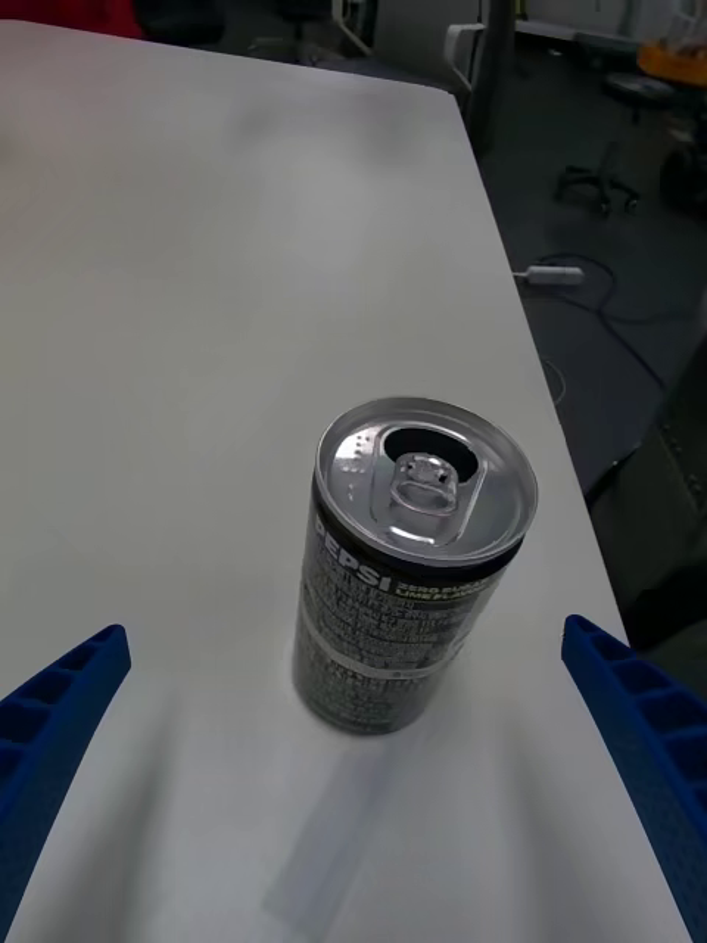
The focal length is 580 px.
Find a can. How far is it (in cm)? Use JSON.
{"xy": [405, 528], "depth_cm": 12.6}
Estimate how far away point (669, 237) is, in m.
2.639
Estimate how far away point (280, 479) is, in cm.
26.8
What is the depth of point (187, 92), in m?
0.634
